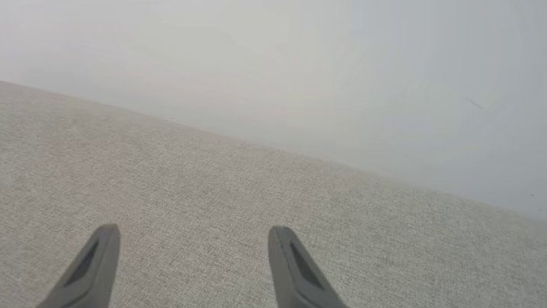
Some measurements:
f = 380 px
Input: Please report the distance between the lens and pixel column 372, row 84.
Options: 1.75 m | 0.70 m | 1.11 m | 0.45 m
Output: 0.45 m
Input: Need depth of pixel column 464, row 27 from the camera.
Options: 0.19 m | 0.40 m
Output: 0.40 m
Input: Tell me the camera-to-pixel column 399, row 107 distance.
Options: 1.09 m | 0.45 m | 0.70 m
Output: 0.45 m
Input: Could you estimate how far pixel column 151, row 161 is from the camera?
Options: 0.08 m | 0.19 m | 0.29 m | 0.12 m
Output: 0.29 m
